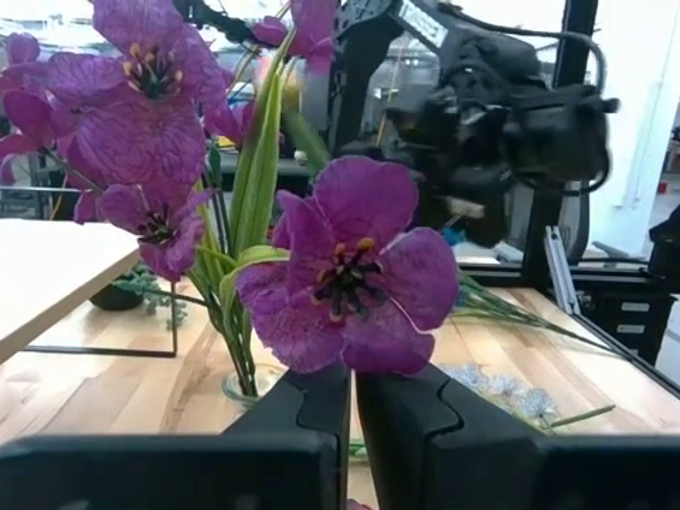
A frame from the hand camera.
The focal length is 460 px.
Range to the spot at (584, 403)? That's 447 millimeters.
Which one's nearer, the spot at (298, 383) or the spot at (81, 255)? The nearer one is the spot at (298, 383).
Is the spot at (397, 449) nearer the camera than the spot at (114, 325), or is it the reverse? Going with the spot at (397, 449).
